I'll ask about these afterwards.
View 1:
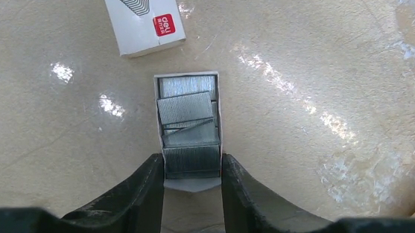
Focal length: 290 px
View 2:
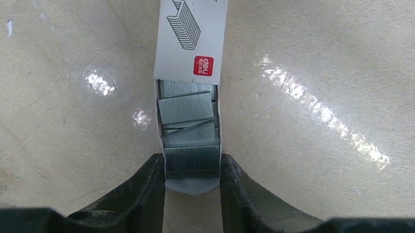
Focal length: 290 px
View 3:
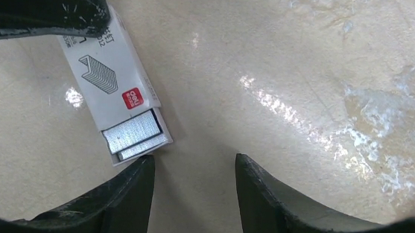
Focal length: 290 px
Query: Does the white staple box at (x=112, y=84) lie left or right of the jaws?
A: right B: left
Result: B
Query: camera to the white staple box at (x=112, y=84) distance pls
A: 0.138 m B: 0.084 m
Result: A
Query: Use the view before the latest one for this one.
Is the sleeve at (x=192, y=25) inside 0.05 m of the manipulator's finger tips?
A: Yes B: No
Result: B
